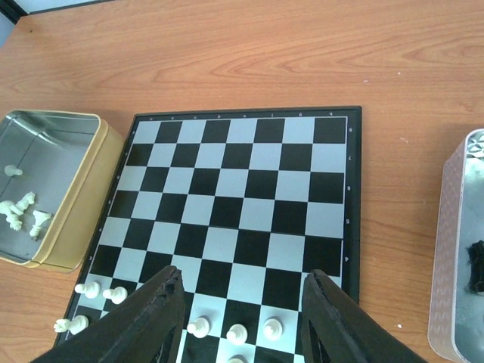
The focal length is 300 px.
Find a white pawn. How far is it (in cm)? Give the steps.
Position in the image: (199, 328)
Endpoints: (187, 327), (209, 327)
Apparent span = 209 − 187 = 22 px
True span ≈ 2.0 cm
Distance = focal length × true span / apparent span = 300 × 2.0 / 22 = 27.3 cm
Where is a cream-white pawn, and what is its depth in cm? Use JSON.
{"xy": [79, 323], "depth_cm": 28.4}
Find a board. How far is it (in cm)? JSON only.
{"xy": [240, 198], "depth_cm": 30.0}
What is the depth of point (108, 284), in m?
0.302
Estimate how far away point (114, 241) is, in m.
0.321
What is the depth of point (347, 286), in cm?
24.2
